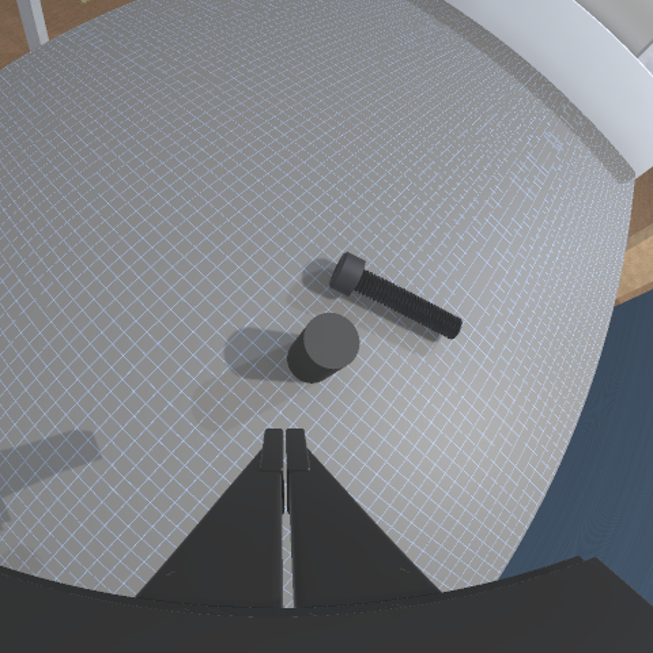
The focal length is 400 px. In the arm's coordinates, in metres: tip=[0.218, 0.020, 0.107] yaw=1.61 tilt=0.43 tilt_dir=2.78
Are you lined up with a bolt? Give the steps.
Bolt: pixel (391, 295)
Going straight down, the gripper lands at: (253, 447)
Gap right in the image ≈ 0.100 m
Gap up in the image ≈ 0.109 m
Image right, in the arm's axes = (cos(yaw), sin(yaw)) = (cos(1.61), sin(1.61)) = (-0.039, 0.999)
Image up, in the arm's axes = (-sin(yaw), cos(yaw)) = (-0.999, -0.039)
Move = gap right × image right + gap up × image up = 0.100 × (-0.039, 0.999) + 0.109 × (-0.999, -0.039) = (-0.113, 0.096) m
New position = tip + move = (0.218, 0.020) + (-0.113, 0.096) = (0.105, 0.116) m
Length of the move = √((-0.113)² + 0.096²) = 0.148 m
Lined up (within 0.02 m)? 0.148 ≥ 0.02, so no
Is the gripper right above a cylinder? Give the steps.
Cylinder: pixel (323, 347)
Going straight down, the gripper lands at: (253, 447)
Gap right in the image ≈ 0.036 m
Gap up in the image ≈ 0.059 m
Image right, in the arm's axes = (cos(yaw), sin(yaw)) = (cos(1.61), sin(1.61)) = (-0.039, 0.999)
Image up, in the arm's axes = (-sin(yaw), cos(yaw)) = (-0.999, -0.039)
Move = gap right × image right + gap up × image up = 0.036 × (-0.039, 0.999) + 0.059 × (-0.999, -0.039) = (-0.060, 0.034) m
New position = tip + move = (0.218, 0.020) + (-0.060, 0.034) = (0.158, 0.054) m
Length of the move = √((-0.060)² + 0.034²) = 0.069 m
Lined up (within 0.02 m)? 0.069 ≥ 0.02, so no
